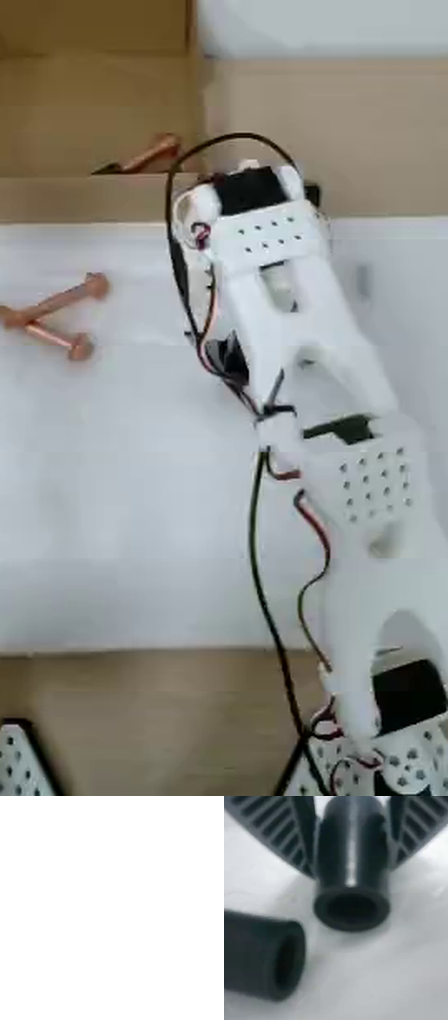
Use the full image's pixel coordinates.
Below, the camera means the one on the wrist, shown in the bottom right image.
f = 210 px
### What's the range from the camera to the point at (270,830)? Give it in cm.
6.5 centimeters from the camera.

### From this vantage point, how far off is the black sleeve at (352,889)? Give it in cm.
That's 7.0 centimeters.

### Where along the depth axis is the point at (364,873), counting from the camera? Give it in cm.
Estimated at 7.1 centimeters.

### What depth would a depth sensor at the camera report for the point at (286,856)? Give it in cm.
I'd estimate 7.3 centimeters.

### depth of the point at (394,825)
Give it in cm.
The point at (394,825) sits about 6.8 centimeters away.

### Where along the depth axis is the point at (284,803), counting from the camera? Give it in cm.
The camera is 6.3 centimeters from the point at (284,803).

### Tell me the distance from the viewpoint to the point at (358,837). Give it in cm.
Maybe 7.4 centimeters.

